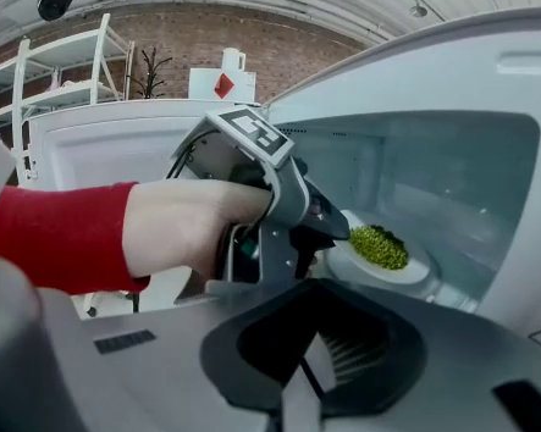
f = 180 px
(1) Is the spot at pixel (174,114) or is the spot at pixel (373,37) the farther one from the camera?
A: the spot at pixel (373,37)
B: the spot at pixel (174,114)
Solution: A: the spot at pixel (373,37)
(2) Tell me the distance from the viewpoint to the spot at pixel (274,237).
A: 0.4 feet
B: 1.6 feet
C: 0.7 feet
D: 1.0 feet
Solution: A: 0.4 feet
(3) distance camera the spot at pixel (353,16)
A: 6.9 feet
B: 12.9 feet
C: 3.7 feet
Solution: C: 3.7 feet
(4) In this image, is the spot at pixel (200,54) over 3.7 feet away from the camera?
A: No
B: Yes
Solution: B: Yes
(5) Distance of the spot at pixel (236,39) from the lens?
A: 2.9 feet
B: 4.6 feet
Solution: B: 4.6 feet
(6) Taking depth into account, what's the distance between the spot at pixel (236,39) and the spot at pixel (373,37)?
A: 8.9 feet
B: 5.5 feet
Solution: B: 5.5 feet
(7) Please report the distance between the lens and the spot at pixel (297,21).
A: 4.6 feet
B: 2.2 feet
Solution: A: 4.6 feet
